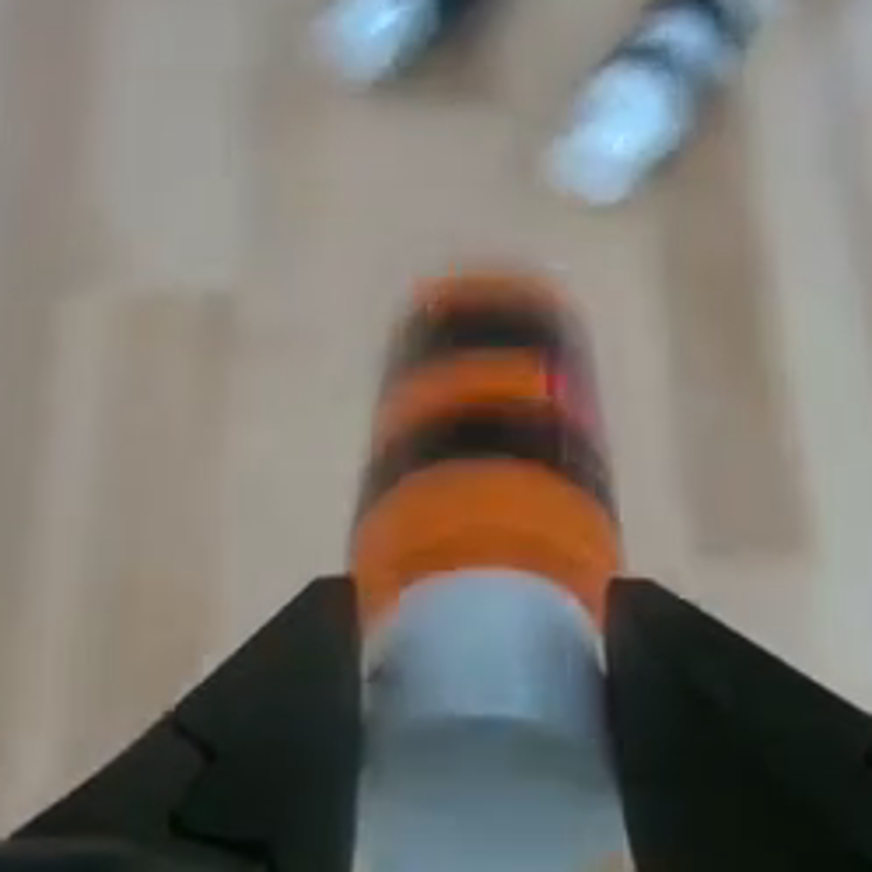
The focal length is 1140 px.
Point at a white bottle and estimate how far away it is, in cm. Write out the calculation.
Pixel: (646, 96)
Edge pixels: (619, 51), (700, 112)
Span in pixels = √((700 − 619)² + (112 − 51)²) = 101 px
Physical span ≈ 3.3 cm
Depth = focal length × physical span ÷ span in pixels = 1140 × 3.3 ÷ 101 = 37.2 cm
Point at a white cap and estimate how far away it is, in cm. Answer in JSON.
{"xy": [488, 789], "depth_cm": 9.9}
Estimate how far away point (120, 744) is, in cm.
27.8
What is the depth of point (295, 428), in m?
0.321
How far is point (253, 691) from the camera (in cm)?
7.8
